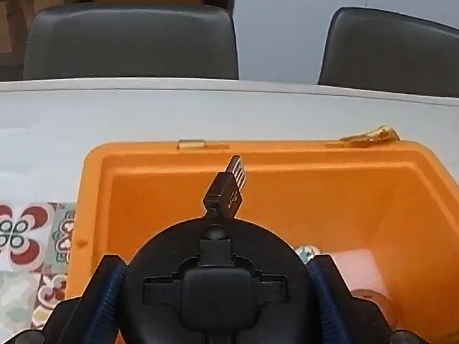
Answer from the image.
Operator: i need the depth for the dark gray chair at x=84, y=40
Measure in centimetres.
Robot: Maybe 65.9cm.
